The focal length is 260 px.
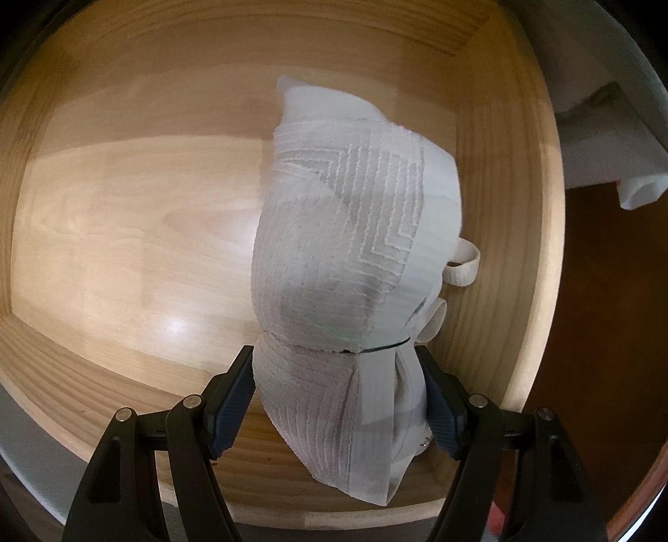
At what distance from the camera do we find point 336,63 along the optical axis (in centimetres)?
11.0
